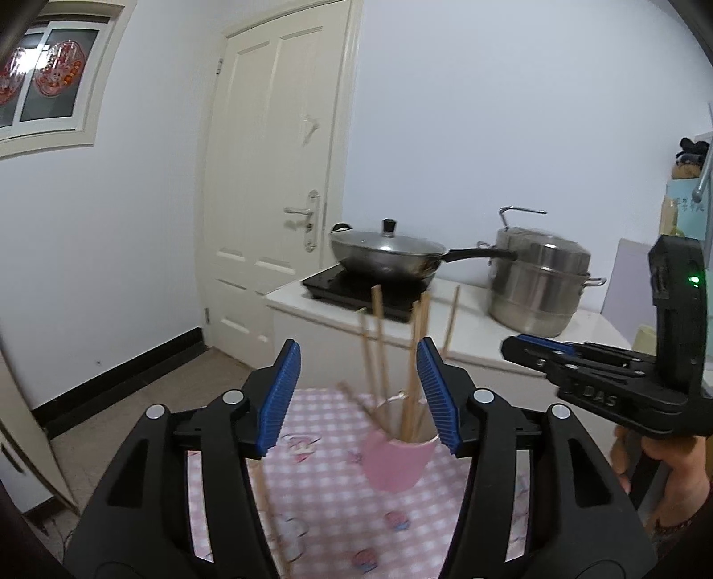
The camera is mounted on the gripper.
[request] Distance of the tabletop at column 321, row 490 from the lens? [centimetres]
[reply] 25.7 cm
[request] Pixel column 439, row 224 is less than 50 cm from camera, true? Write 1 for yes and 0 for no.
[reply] 0
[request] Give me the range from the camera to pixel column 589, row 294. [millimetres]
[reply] 754 mm
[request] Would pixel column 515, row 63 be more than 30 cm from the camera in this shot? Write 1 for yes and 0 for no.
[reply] 1
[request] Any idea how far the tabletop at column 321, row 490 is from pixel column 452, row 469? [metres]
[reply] 0.178 m
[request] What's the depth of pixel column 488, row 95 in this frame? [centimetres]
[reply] 73.6 cm
